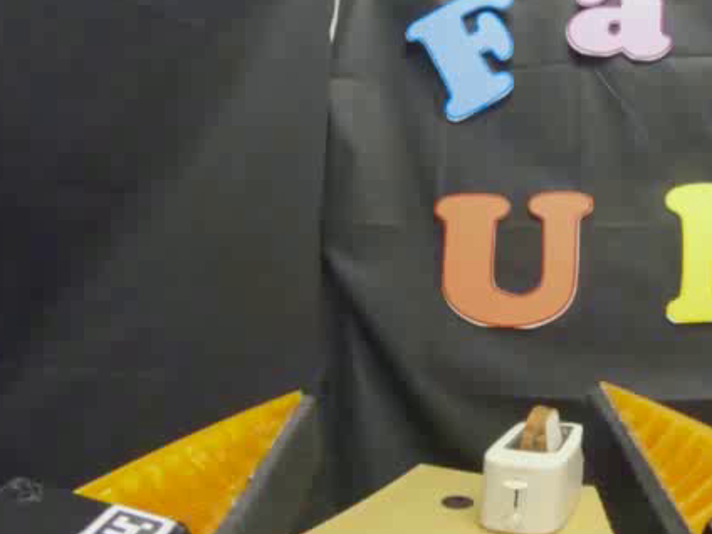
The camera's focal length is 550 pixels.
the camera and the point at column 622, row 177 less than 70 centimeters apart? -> No
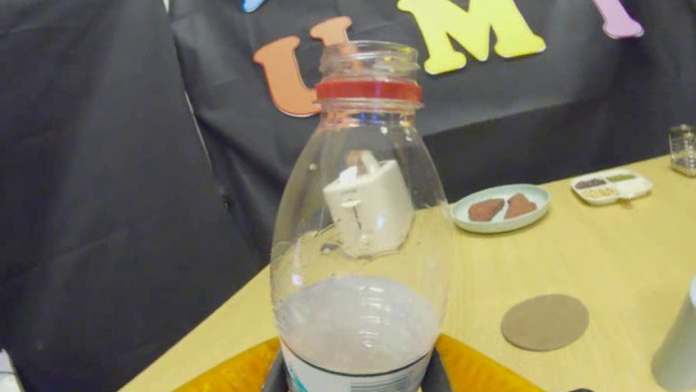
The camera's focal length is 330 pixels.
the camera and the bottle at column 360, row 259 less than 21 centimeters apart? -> Yes
